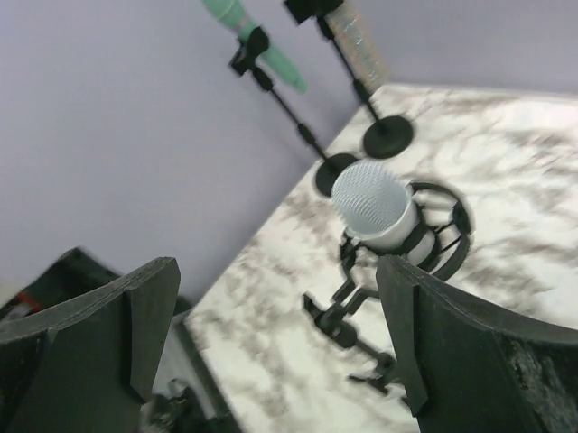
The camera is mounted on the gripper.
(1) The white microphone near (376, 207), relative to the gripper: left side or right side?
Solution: I'm going with right.
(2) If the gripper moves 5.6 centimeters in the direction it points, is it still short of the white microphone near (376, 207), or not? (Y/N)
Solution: Y
